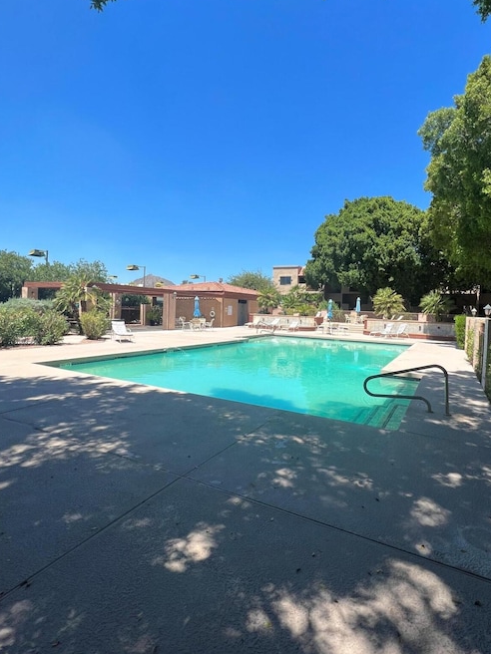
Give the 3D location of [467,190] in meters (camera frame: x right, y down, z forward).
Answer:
(8.07, -4.93, 12.39)

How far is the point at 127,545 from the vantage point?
2.44 meters

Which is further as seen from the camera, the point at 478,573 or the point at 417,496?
the point at 417,496

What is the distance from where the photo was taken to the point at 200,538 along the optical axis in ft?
8.23

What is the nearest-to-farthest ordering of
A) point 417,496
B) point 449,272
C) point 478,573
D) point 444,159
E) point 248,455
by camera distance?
point 478,573, point 417,496, point 248,455, point 444,159, point 449,272

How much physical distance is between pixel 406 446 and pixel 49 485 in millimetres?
3617

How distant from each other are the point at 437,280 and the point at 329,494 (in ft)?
91.2

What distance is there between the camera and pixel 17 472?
11.6ft

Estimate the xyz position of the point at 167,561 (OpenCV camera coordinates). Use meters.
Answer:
(-0.46, 1.41, 2.28)

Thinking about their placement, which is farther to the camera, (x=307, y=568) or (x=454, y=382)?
(x=454, y=382)

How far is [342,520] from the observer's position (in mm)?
2674

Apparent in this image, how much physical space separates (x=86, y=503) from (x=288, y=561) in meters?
1.65

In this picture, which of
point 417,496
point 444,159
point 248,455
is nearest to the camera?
point 417,496

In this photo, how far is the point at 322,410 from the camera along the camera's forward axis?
7.66m

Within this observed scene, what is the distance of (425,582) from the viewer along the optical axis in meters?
2.04

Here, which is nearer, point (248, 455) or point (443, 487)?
point (443, 487)

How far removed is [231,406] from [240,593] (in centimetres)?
387

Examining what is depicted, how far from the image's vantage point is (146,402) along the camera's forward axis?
6.04 metres

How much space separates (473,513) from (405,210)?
3029 cm

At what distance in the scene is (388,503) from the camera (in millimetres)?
2897

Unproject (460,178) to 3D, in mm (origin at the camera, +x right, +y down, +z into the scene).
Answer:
(8020, -5508, 12722)

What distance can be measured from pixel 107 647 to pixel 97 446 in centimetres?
265

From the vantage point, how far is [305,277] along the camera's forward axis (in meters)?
34.3
